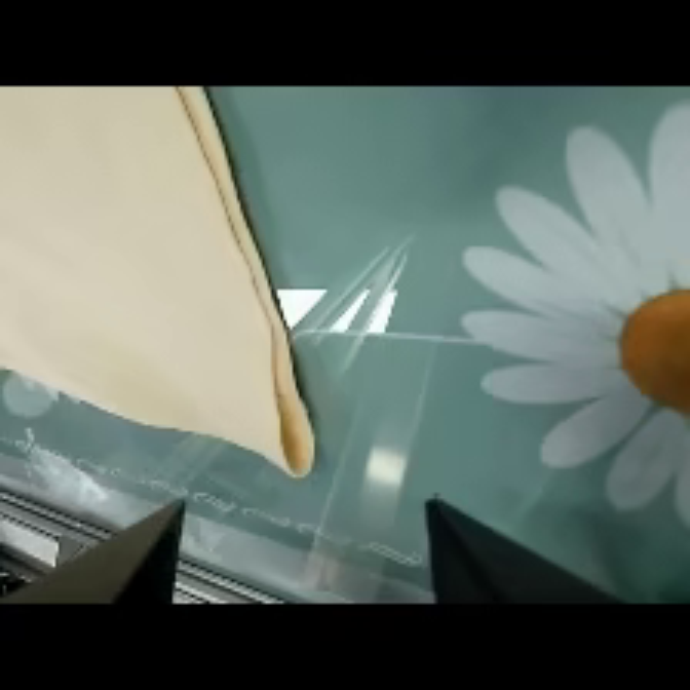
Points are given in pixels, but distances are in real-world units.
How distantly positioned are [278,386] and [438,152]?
4.32 inches

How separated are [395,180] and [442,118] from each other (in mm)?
20

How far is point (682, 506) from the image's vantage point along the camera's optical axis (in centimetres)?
19.0

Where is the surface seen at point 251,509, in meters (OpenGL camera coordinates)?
(-0.023, -0.061, -0.340)

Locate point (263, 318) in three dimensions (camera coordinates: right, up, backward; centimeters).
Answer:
(-1.2, 2.2, -23.3)

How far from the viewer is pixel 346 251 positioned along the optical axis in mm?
199

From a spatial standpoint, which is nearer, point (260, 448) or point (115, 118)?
point (115, 118)

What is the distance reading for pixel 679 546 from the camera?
0.198m

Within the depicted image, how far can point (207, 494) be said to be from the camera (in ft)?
1.175

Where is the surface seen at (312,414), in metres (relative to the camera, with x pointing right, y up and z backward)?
(0.005, -0.011, -0.259)

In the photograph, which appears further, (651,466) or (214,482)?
(214,482)

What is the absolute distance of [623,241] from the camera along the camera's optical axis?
15.3 cm

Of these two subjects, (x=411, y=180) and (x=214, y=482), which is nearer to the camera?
(x=411, y=180)

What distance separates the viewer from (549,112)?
147 millimetres

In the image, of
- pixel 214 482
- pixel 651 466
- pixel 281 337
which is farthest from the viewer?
pixel 214 482

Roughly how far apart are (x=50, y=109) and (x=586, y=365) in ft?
0.578

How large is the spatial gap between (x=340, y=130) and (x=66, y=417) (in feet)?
0.925

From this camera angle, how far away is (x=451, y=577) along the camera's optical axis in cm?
17.6

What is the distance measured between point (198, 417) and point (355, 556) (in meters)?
0.091

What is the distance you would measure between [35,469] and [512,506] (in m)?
0.377

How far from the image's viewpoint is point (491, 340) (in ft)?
0.622

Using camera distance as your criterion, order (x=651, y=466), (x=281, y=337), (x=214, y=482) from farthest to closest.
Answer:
(x=214, y=482) > (x=281, y=337) > (x=651, y=466)

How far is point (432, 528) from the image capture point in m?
0.191
